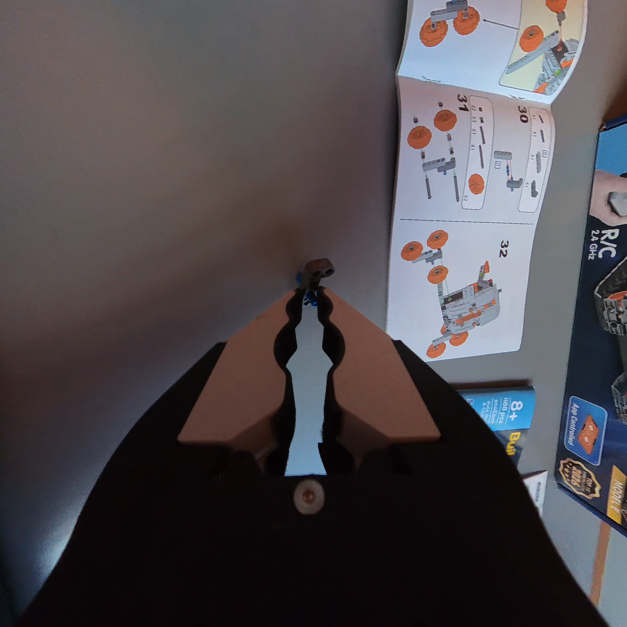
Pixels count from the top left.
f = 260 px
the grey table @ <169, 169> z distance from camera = 0.138 m.
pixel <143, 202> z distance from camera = 0.137 m.
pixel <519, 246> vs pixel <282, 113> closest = Pixel <282, 113>.
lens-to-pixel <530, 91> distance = 0.180 m.
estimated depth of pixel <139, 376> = 0.150 m.
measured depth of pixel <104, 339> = 0.142 m.
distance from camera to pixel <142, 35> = 0.126 m.
